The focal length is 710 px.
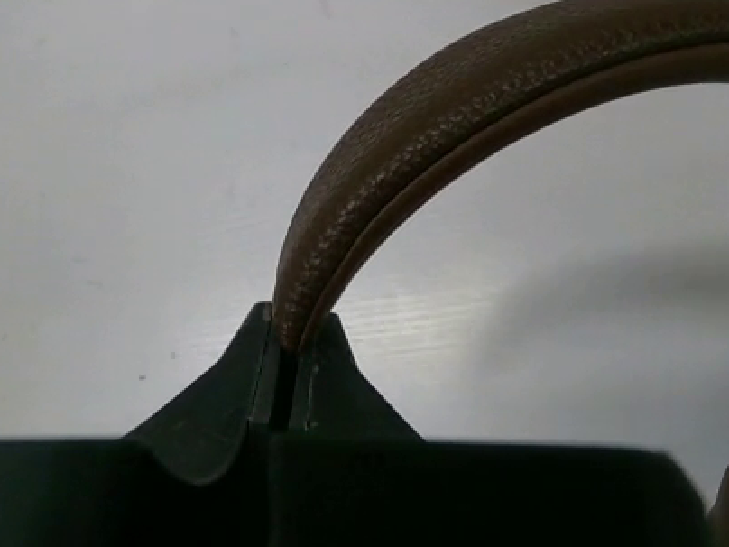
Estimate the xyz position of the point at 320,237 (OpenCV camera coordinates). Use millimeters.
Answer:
(-7, -6, 113)

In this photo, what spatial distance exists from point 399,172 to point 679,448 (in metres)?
0.328

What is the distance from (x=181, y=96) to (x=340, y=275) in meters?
0.386

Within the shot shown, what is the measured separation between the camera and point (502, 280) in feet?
1.328

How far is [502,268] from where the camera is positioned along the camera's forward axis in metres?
0.406

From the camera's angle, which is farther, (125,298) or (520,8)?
(125,298)

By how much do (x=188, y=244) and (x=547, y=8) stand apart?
1.190 feet

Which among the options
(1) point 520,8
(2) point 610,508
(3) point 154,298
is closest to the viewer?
(2) point 610,508

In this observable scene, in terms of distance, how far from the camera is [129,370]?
17.59 inches

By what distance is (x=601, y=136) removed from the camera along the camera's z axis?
0.403 m

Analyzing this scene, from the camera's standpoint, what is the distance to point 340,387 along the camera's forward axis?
0.320ft

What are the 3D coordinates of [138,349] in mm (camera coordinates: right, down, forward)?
(-145, 48, 448)

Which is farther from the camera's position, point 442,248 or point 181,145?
point 181,145

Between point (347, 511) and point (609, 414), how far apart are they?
1.251 ft

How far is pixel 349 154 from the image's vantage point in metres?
0.117

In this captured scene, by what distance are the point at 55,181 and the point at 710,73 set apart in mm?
455

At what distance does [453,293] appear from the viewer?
1.345ft

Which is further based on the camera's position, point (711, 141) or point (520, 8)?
point (520, 8)

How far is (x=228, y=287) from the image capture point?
1.442ft

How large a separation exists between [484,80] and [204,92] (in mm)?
384

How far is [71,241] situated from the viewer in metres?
0.467

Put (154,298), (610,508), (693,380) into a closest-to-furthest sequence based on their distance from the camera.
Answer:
1. (610,508)
2. (693,380)
3. (154,298)

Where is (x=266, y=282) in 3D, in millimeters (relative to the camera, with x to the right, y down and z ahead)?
(-61, 5, 434)
